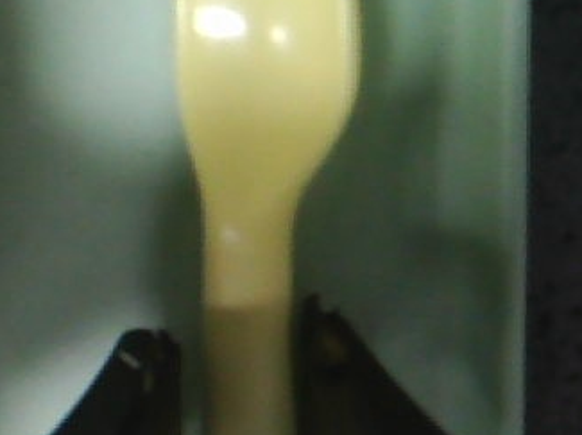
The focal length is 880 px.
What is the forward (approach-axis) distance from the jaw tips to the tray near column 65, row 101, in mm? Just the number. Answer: 21
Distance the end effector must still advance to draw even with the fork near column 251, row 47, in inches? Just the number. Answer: 0.4
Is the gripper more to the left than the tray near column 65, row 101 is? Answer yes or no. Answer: no
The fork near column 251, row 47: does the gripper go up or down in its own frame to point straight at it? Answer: up
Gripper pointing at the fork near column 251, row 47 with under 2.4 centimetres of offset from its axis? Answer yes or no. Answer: no
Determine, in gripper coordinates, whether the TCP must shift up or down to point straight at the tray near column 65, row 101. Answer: up
